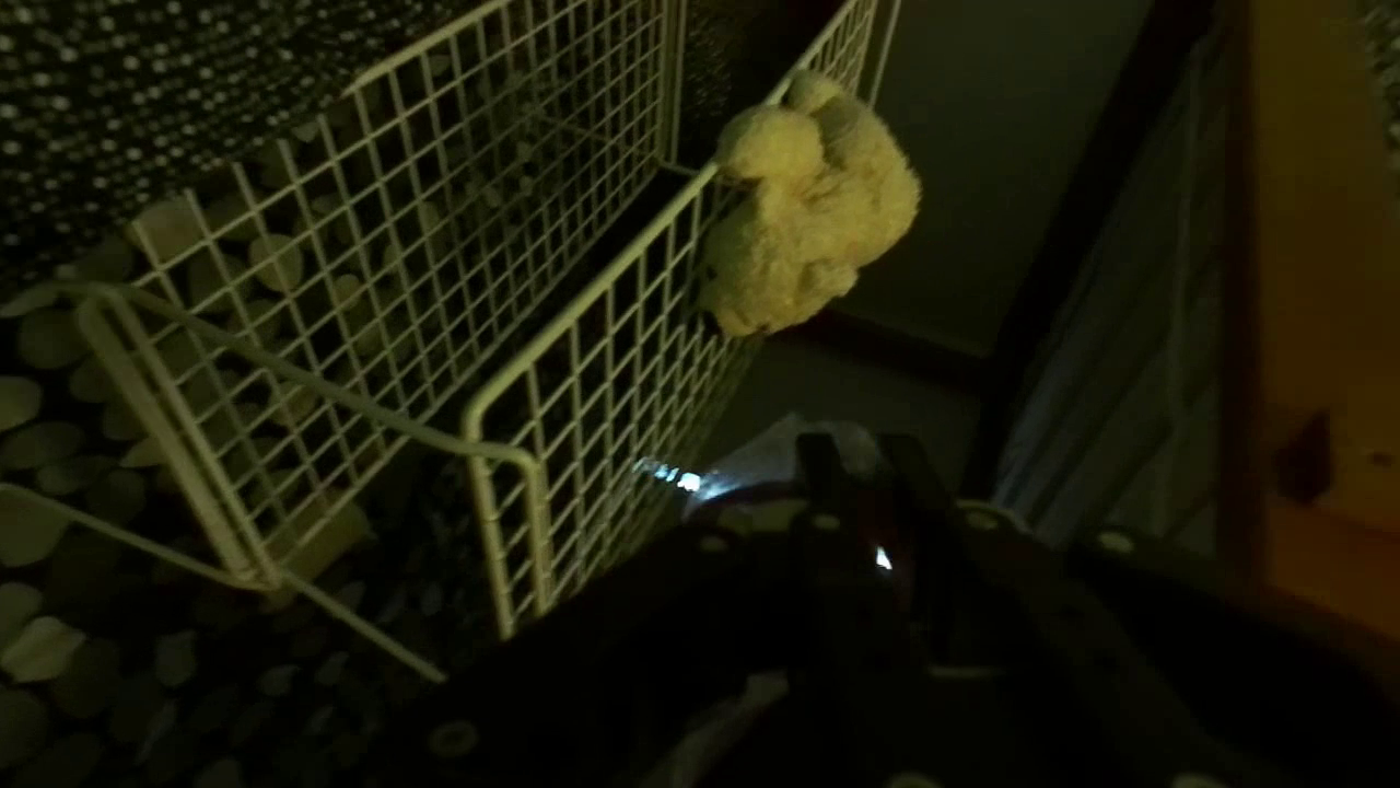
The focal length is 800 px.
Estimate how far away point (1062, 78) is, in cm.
127.3
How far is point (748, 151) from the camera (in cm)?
38.2
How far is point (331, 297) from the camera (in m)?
0.46
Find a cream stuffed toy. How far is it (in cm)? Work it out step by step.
Pixel: (811, 213)
Endpoints: (718, 142), (857, 280)
Size in the image = √((857 - 718)² + (280 - 142)²) = 196 px
Physical size ≈ 9.5 cm
Depth = focal length · physical size / size in the image = 800 · 9.5 / 196 = 38.8 cm
